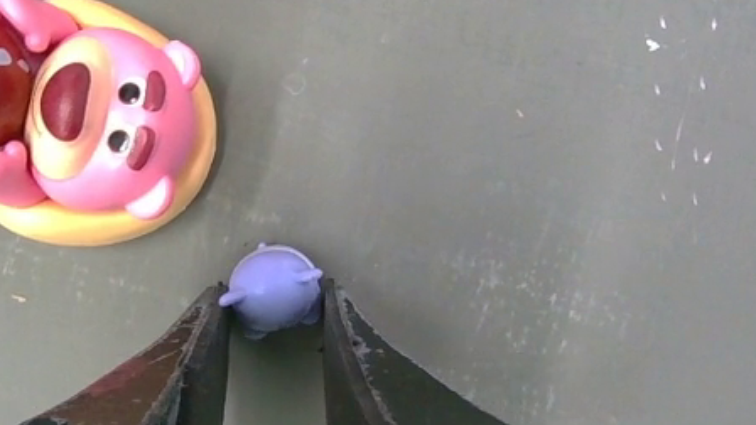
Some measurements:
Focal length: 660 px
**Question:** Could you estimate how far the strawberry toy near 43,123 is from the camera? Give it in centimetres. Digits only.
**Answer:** 11.9

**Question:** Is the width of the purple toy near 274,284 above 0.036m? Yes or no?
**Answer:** No.

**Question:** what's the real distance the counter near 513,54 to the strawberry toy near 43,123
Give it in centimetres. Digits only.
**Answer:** 10.7

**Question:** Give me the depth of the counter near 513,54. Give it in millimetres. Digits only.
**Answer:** 157

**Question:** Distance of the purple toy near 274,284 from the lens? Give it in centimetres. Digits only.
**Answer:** 13.8

